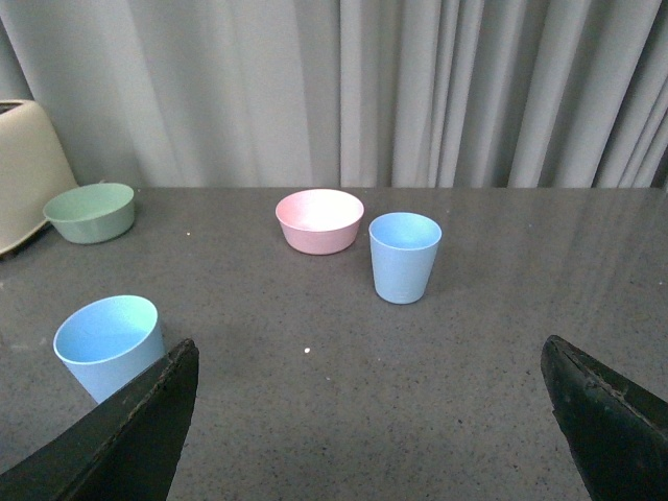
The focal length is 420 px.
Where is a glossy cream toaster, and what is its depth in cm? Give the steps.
Pixel: (36, 172)
Opposite edges: (38, 104), (38, 230)
Span in the image = 230 - 104 = 126 px
True span ~ 19.3 cm
Depth = focal length * true span / span in the image = 420 * 19.3 / 126 = 64.3 cm
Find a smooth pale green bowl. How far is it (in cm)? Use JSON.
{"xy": [85, 221], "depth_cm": 55.6}
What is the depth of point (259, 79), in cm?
63.7
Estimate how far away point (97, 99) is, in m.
0.67
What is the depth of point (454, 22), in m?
0.56
